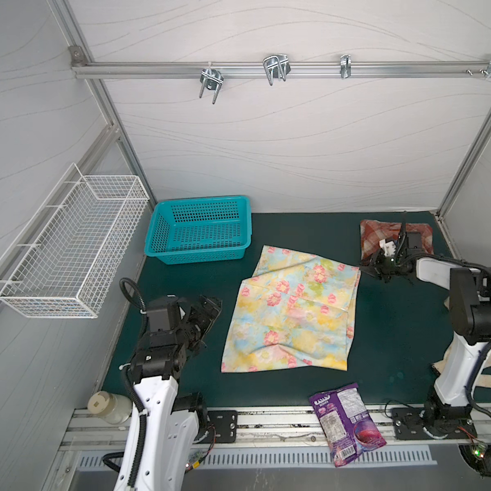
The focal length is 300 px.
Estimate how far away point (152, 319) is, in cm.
58.2
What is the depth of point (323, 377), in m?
0.828
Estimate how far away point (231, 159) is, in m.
1.067
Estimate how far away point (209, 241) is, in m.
1.150
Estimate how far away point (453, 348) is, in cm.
61.7
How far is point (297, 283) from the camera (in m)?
0.992
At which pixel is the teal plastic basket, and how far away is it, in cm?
(215, 229), 118.8 cm
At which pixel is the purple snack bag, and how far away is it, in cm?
(349, 428), 72.5 cm
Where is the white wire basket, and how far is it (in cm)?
(68, 258), 70.1 cm
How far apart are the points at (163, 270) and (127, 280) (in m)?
0.479
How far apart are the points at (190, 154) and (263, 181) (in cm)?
27.7
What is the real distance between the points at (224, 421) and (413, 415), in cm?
48.2
